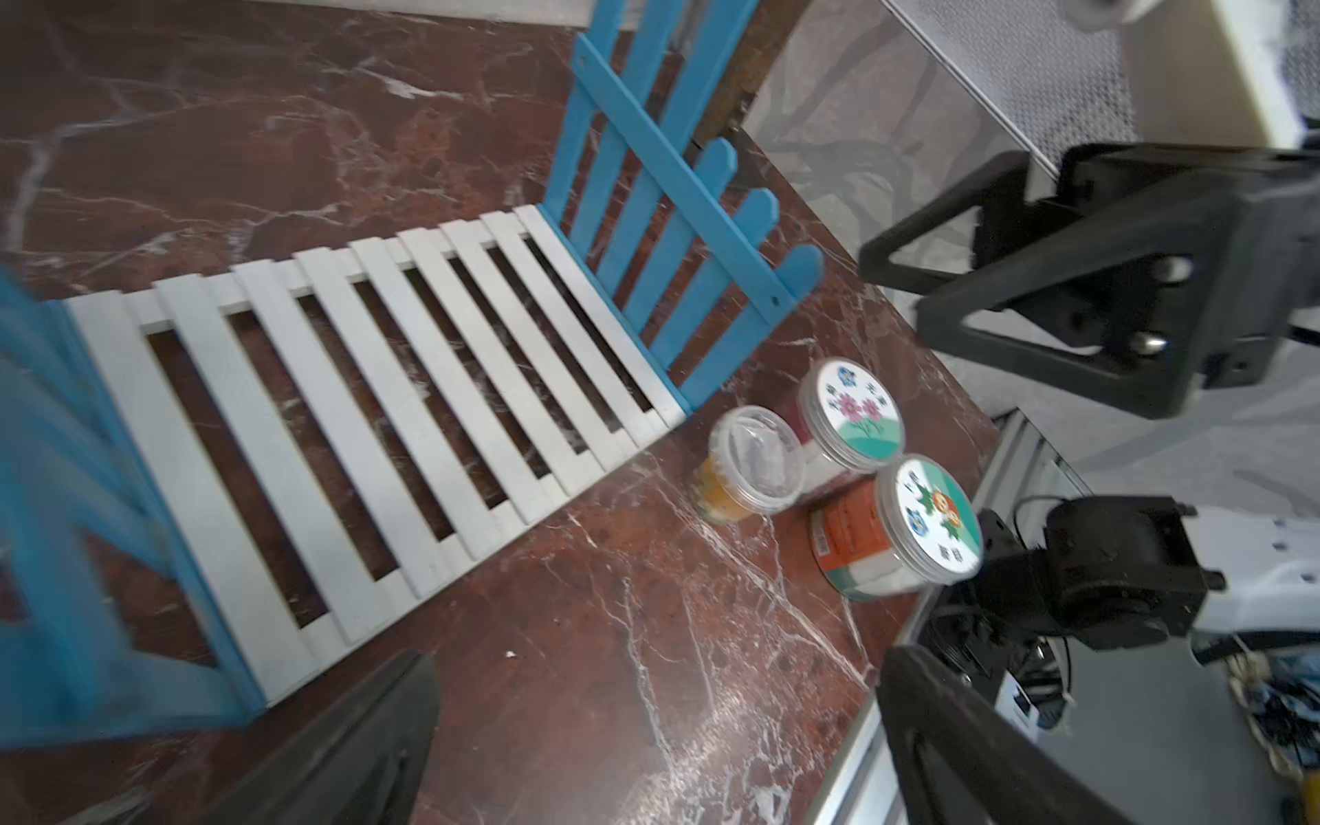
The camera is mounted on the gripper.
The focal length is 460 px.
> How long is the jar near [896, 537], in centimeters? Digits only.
11.5
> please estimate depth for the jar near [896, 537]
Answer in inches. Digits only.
12.2
